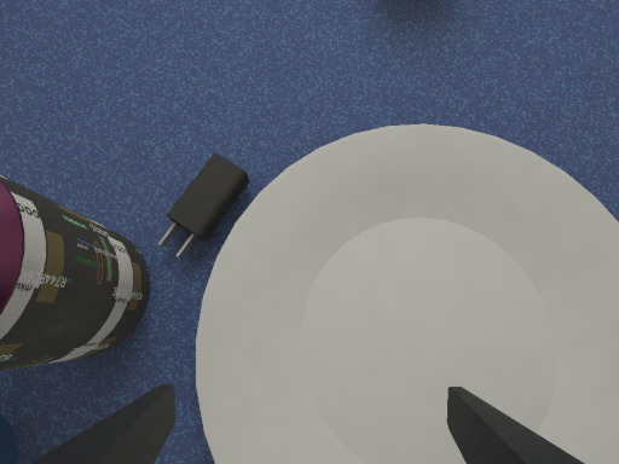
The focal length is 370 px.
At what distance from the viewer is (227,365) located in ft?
0.63

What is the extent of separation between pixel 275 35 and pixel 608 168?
0.24 m

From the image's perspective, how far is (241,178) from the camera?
21.9cm

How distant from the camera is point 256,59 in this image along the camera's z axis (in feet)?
0.85

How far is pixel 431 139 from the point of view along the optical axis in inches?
8.82

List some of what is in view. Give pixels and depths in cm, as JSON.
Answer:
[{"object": "plate", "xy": [410, 305], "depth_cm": 21.6}, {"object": "can", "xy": [63, 282], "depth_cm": 13.7}, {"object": "plug", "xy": [206, 201], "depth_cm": 21.4}]

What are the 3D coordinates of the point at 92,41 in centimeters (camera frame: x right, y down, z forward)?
(-15.1, -13.3, 25.9)

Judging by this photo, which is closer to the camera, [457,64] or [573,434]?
[573,434]

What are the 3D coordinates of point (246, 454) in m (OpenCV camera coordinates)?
(-0.031, 0.109, 0.183)

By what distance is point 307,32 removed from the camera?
26.5cm

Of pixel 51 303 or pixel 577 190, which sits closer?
pixel 51 303

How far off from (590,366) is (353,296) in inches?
5.30

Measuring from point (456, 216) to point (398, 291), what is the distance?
0.06 meters

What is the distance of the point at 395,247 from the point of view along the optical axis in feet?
0.73

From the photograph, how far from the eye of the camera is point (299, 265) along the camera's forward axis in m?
0.22

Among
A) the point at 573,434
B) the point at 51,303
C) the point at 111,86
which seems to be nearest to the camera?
the point at 51,303

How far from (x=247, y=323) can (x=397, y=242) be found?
10.0cm

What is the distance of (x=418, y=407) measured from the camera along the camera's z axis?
20.2 centimetres
